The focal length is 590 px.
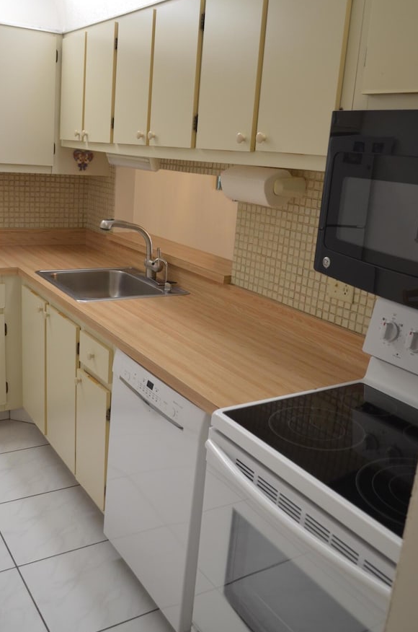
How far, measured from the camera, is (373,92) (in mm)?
1376

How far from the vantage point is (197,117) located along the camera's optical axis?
2.09m

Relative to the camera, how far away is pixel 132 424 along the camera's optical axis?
194 cm

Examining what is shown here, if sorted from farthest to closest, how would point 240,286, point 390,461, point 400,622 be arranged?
point 240,286 → point 390,461 → point 400,622

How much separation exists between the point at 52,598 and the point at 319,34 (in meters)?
1.93

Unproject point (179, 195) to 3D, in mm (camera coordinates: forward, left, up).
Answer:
(3037, 149, 611)

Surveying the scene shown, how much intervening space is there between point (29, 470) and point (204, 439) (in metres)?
1.50

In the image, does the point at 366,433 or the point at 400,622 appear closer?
the point at 400,622

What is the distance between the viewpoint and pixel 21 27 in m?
3.01

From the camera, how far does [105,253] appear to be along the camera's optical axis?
3.45 metres

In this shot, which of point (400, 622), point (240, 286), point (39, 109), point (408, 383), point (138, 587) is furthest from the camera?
point (39, 109)

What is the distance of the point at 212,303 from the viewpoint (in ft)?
8.38

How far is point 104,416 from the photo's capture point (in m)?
2.18

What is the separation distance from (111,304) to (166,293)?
36 cm

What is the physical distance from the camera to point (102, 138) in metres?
2.78

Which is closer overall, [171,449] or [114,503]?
[171,449]

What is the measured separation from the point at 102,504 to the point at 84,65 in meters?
2.04

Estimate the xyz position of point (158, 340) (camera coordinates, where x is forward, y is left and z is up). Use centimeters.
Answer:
(199, 17, -8)

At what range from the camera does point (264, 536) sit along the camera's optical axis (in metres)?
1.27

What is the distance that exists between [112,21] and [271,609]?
2.43 metres

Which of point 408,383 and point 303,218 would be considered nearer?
point 408,383

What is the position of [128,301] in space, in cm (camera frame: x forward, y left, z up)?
(246, 33, 6)

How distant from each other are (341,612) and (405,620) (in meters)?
0.64
